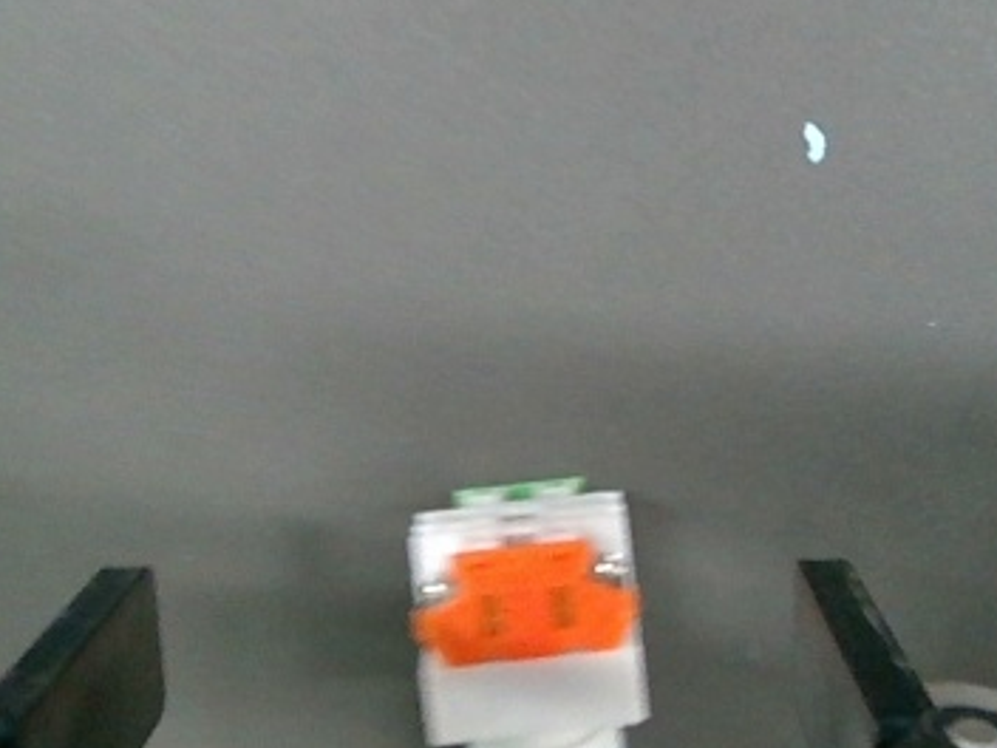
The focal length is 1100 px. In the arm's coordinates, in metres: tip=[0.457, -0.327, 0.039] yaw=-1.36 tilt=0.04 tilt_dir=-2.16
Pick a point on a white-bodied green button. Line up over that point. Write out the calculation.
White-bodied green button: pixel (528, 678)
Spot straight below the gripper: (484, 587)
Offset right in the picture ≈ 0.007 m
Offset up in the picture ≈ -0.017 m
Picture right, in the arm's axes = (cos(yaw), sin(yaw)) = (cos(-1.36), sin(-1.36)) = (0.209, -0.978)
Picture up, in the arm's axes = (-sin(yaw), cos(yaw)) = (0.978, 0.209)
Move = offset right * picture right + offset up * picture up = 0.007 * (0.209, -0.978) + (-0.017) * (0.978, 0.209) = (-0.015, -0.010) m
New position = tip + move = (0.457, -0.327) + (-0.015, -0.010) = (0.442, -0.337) m
Distance to move = sqrt((-0.015)^2 + (-0.010)^2) = 0.018 m
Lined up before the move (within 0.02 m)? 0.018 < 0.02, so yes
